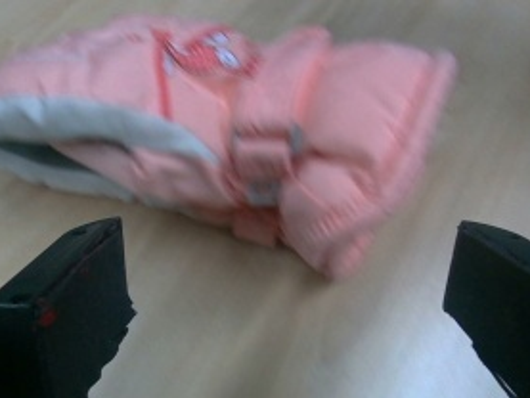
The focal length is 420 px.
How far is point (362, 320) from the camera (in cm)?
20.0
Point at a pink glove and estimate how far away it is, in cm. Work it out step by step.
Position in the image: (265, 138)
Opposite edges: (30, 50), (418, 175)
Size in pixels = sqrt((418 - 30)**2 + (175 - 50)**2) = 408 px
Actual size ~ 15.7 cm
Depth = focal length * actual size / size in pixels = 420 * 15.7 / 408 = 16.2 cm
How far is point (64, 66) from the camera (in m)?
0.155
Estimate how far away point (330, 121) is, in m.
0.143
